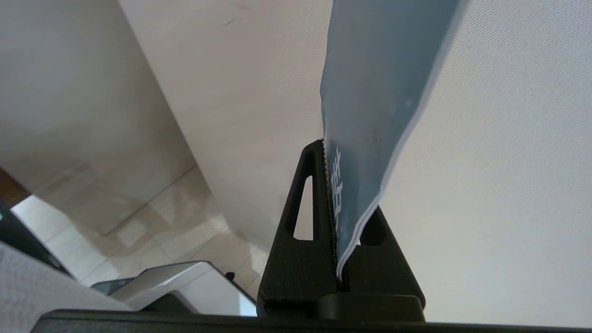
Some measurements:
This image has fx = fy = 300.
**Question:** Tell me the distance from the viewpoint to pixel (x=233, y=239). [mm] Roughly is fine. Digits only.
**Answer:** 998

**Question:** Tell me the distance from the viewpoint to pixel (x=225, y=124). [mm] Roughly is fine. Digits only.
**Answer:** 432

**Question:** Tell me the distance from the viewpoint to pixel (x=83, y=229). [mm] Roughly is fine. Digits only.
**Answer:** 1043

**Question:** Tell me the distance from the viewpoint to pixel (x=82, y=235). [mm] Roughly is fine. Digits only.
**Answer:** 1034

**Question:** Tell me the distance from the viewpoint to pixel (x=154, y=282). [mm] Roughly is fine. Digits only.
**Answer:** 713

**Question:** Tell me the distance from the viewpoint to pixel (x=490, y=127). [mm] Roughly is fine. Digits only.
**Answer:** 192

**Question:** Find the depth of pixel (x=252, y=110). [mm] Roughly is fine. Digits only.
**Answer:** 363

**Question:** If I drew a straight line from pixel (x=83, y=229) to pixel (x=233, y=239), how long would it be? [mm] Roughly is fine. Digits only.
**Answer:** 539

